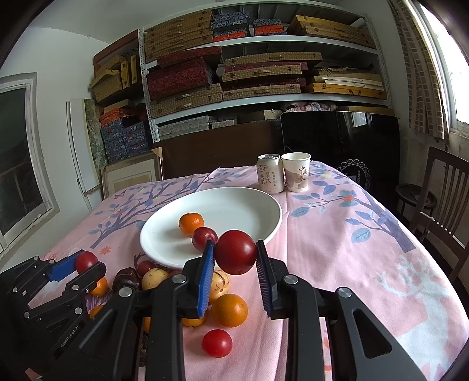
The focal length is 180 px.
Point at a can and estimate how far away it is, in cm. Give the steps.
Location: (270, 173)
Opposite edges: (257, 176), (282, 172)
Apparent size = √((282 - 257)² + (176 - 172)²) = 25 px
Physical size ≈ 6.0 cm
Depth = focal length · physical size / apparent size = 180 · 6.0 / 25 = 43.2 cm
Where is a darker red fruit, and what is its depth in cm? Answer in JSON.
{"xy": [236, 256], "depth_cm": 10.9}
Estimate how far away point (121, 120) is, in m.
1.237
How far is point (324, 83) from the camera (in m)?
0.909
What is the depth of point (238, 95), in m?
1.055
